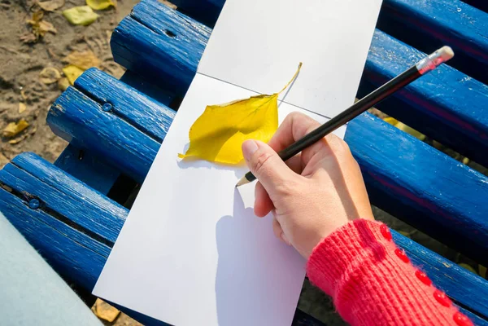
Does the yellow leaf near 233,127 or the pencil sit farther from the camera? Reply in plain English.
Between the yellow leaf near 233,127 and the pencil, the one lying at greater depth is the yellow leaf.
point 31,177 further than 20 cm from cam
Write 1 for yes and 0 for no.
1
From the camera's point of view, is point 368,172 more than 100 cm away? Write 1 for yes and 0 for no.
0
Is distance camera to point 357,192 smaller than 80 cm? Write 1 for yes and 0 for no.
1
